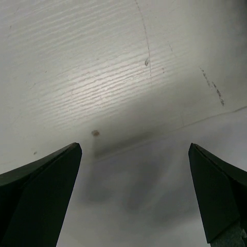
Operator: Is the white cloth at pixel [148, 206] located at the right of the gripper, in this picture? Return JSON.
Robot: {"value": true}
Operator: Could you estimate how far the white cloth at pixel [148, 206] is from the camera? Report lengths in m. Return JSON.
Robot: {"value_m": 0.183}
